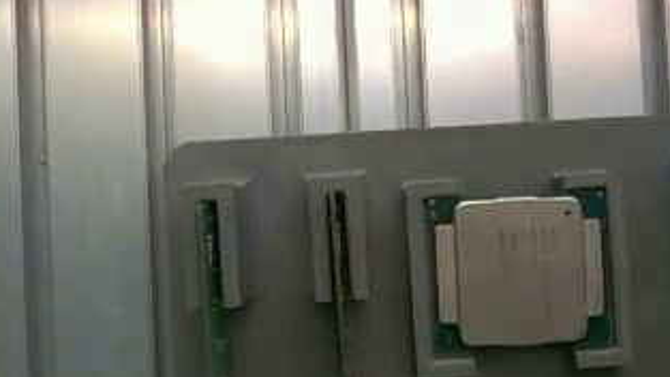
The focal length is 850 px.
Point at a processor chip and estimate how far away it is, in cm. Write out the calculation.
Position in the image: (516, 247)
Opposite edges: (519, 197), (523, 345)
Size in the image = √((523 − 519)² + (345 − 197)²) = 148 px
Physical size ≈ 4.3 cm
Distance = focal length × physical size / size in the image = 850 × 4.3 / 148 = 24.7 cm
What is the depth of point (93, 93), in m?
0.266
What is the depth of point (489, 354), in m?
0.257
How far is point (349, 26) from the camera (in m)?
0.270
